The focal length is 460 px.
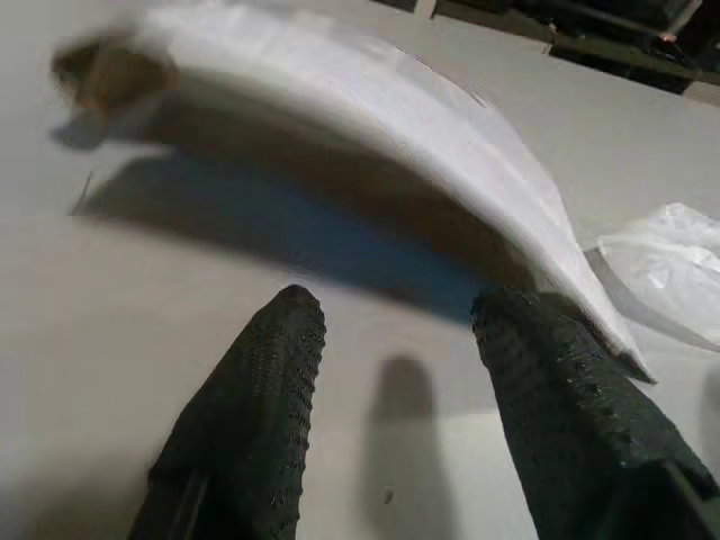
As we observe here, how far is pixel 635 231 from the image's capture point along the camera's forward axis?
219 millimetres

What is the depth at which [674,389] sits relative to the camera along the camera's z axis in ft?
0.518

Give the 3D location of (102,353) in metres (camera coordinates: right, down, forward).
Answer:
(-0.062, 0.021, 0.109)

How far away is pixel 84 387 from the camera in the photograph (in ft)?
0.338

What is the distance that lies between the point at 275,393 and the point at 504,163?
117 millimetres

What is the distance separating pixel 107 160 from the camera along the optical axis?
15.9 centimetres

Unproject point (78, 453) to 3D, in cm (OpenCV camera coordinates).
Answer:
(-5.9, 3.8, 9.4)

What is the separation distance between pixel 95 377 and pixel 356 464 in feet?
0.209

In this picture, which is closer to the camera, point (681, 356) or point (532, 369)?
point (532, 369)

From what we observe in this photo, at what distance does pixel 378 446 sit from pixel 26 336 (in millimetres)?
87

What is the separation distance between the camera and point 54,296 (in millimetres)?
117

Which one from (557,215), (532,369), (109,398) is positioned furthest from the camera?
(557,215)

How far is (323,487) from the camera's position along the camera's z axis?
10.2cm

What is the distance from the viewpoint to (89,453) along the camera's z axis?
9.4cm

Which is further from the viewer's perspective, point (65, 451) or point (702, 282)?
point (702, 282)

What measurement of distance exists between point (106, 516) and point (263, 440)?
52 millimetres

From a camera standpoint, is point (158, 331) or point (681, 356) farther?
point (681, 356)

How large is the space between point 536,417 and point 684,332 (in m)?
0.146

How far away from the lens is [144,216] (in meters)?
0.146

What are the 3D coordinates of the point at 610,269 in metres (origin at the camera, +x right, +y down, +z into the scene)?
(0.106, 0.001, 0.197)

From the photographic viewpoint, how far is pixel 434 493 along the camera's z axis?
4.27 inches

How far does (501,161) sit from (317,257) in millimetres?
69

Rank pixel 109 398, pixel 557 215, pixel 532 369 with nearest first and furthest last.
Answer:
pixel 532 369 → pixel 109 398 → pixel 557 215
